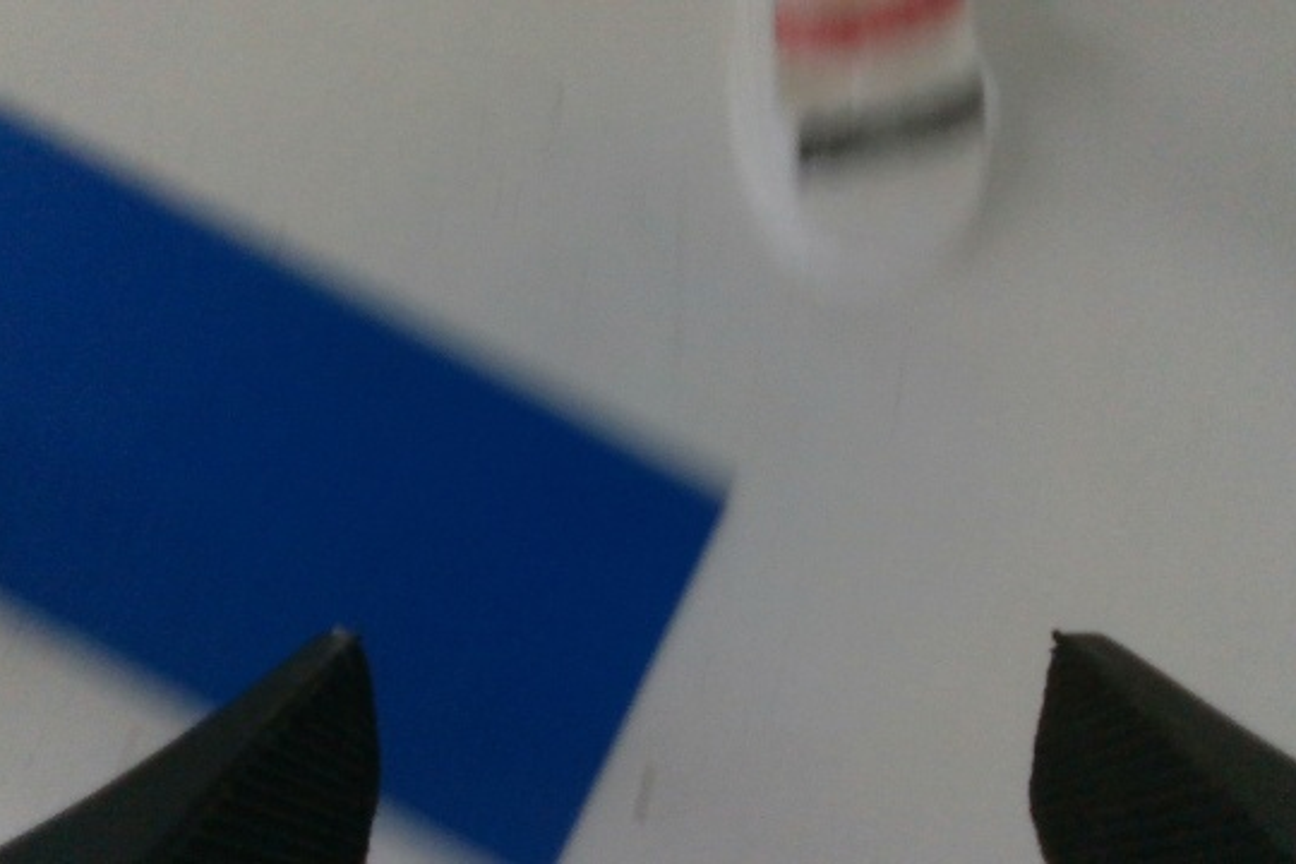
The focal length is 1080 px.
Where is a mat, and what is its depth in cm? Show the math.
Location: (265, 457)
Opposite edges: (166, 679), (361, 310)
Size in pixels = √((361 − 166)² + (679 − 310)²) = 417 px
Real size ≈ 9.7 cm
Distance from the camera = focal length × real size / size in pixels = 1080 × 9.7 / 417 = 25.1 cm
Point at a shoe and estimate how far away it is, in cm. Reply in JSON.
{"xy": [867, 99], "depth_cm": 21.9}
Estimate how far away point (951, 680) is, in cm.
25.4
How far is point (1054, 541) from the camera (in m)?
0.255
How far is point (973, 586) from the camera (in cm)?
25.5
